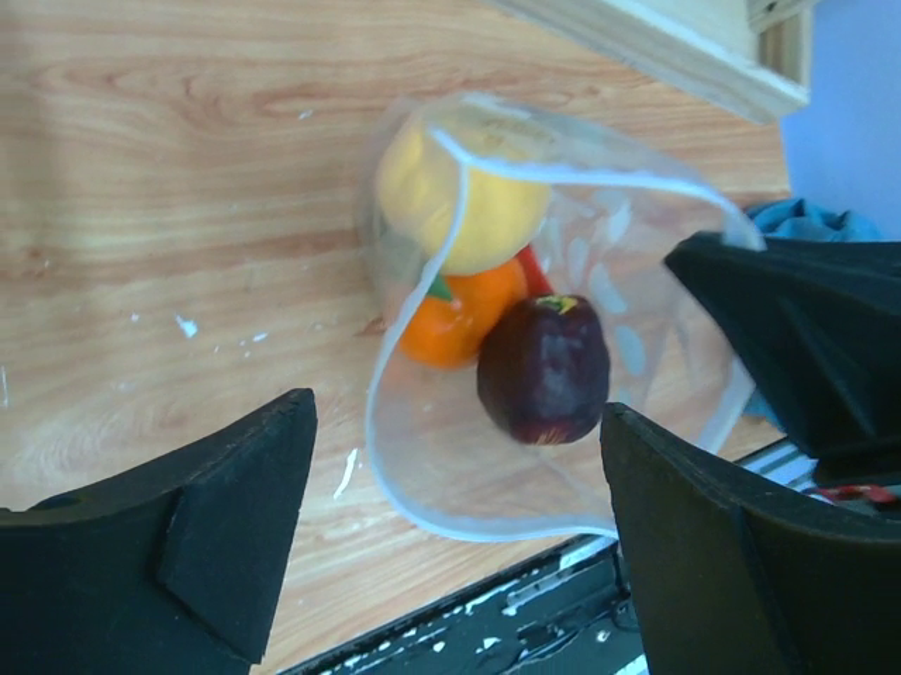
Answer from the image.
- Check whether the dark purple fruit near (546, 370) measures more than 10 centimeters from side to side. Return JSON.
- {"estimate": false}
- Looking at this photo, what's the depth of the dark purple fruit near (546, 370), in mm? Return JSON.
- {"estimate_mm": 276}
